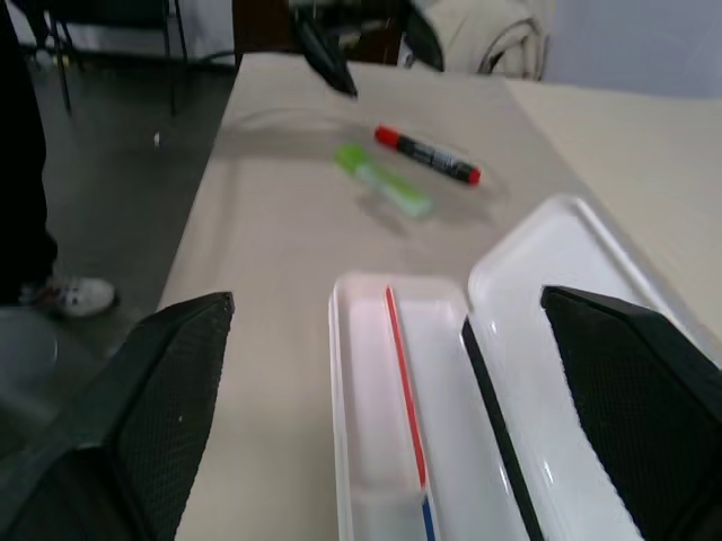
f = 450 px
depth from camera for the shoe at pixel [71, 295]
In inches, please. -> Close to 40.4 in.
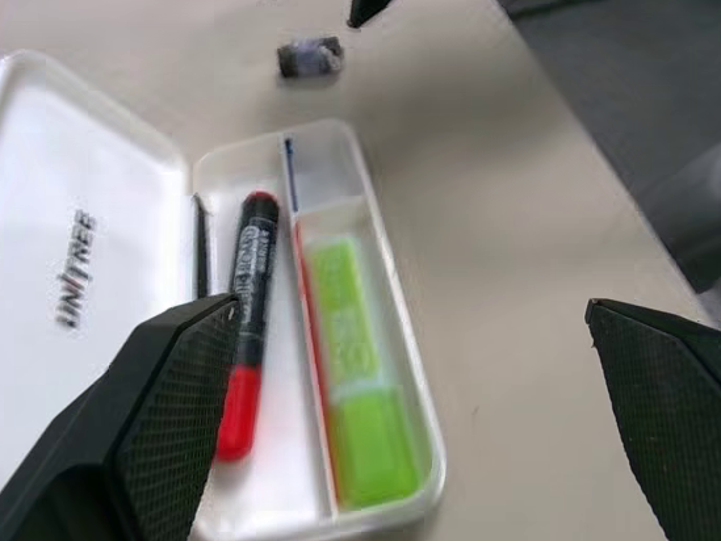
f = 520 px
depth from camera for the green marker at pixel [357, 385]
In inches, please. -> Close to 7.8 in.
